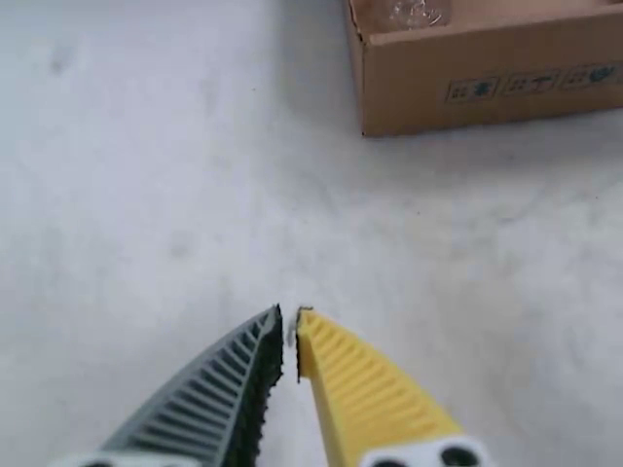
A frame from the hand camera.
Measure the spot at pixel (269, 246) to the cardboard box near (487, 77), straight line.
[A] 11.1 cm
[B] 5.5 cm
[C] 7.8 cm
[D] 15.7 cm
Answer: [A]
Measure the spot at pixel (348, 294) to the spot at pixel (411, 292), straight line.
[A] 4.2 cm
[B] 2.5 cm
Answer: [B]
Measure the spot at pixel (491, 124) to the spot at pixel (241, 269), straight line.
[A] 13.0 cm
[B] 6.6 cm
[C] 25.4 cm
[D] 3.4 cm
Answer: [A]
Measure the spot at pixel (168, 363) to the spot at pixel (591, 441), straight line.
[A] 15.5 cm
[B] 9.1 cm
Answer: [A]
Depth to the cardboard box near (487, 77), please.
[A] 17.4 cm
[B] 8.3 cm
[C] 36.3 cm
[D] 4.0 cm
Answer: [A]
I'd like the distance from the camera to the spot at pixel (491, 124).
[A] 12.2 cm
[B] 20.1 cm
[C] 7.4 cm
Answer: [B]
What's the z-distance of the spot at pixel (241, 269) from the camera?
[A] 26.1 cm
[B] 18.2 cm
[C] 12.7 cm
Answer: [B]
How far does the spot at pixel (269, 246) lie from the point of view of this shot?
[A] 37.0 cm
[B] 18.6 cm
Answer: [B]
